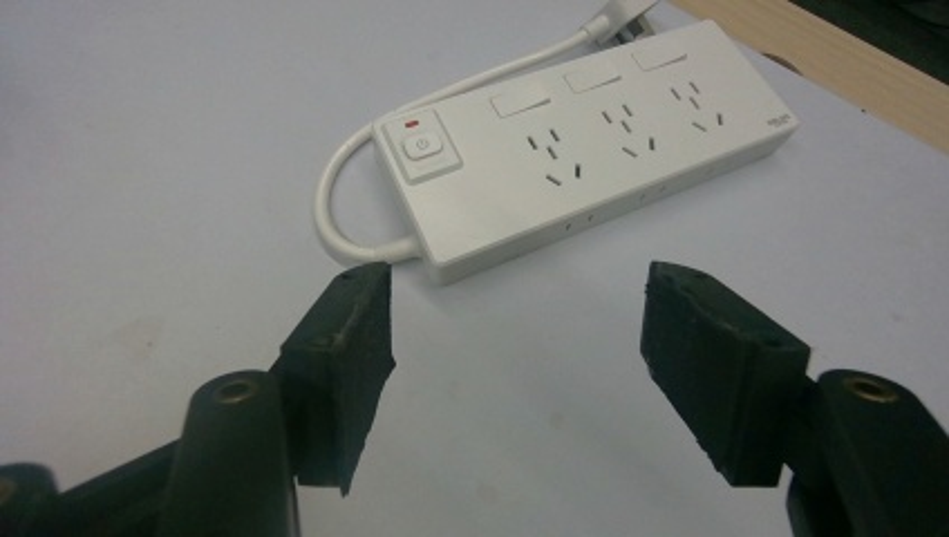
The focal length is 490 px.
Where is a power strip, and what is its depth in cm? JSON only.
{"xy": [542, 153], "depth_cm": 23.9}
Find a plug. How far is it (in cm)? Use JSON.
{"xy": [614, 23], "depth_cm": 27.9}
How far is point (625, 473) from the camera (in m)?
0.208
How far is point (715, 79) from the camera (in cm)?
26.5
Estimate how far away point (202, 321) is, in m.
0.221
